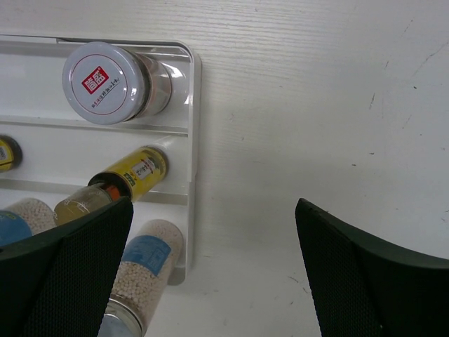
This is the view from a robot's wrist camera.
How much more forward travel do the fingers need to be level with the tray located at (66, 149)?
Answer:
146 mm.
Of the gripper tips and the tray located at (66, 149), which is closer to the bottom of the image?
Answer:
The gripper tips.
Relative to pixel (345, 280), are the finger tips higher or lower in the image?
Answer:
Higher.
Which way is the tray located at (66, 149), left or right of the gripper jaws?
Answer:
Left.
